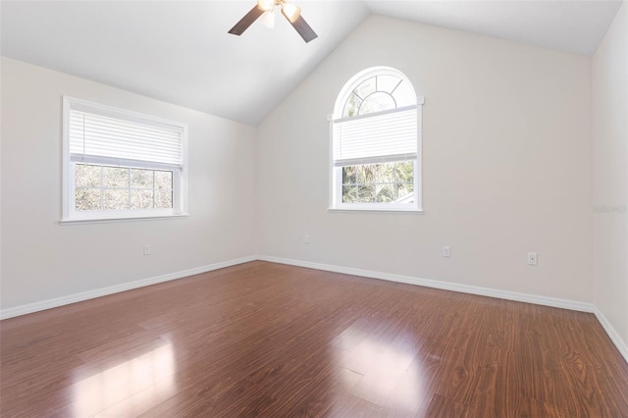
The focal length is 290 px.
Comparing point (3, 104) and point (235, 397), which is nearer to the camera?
point (235, 397)

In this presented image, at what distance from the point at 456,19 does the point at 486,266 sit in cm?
261

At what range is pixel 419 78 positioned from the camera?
3518 mm

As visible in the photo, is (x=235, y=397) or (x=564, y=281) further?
(x=564, y=281)

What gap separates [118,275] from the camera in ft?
10.8

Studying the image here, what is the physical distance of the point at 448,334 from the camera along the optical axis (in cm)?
224

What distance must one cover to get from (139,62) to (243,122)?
6.07ft

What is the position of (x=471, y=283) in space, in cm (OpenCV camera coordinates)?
(174, 82, 322)

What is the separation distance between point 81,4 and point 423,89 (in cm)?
340

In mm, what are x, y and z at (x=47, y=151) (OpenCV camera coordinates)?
(-2552, -550, 2799)

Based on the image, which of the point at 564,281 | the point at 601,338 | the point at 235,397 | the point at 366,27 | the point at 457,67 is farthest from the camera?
the point at 366,27

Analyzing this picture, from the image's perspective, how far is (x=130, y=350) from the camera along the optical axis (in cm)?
200

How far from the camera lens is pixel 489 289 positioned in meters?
3.12

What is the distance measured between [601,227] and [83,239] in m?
4.87

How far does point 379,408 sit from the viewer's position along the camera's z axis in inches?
56.7

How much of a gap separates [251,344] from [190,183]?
8.82 ft

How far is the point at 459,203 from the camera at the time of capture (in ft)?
10.7

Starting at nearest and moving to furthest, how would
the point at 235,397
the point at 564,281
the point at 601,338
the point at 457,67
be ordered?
1. the point at 235,397
2. the point at 601,338
3. the point at 564,281
4. the point at 457,67

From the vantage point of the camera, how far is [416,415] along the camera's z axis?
4.59ft

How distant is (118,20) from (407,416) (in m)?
3.67

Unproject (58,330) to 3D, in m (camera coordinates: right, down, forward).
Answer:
(-2.04, 0.97, 2.33)

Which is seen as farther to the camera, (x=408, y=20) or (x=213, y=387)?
(x=408, y=20)

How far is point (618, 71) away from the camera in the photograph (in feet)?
6.79
